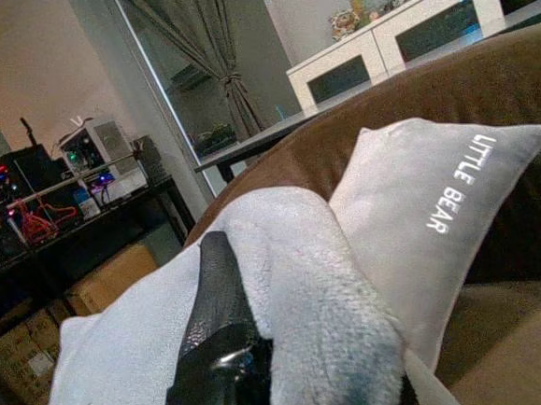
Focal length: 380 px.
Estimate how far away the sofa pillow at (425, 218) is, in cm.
52.9
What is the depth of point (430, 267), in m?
0.46
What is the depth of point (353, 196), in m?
0.56
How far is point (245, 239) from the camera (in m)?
0.08
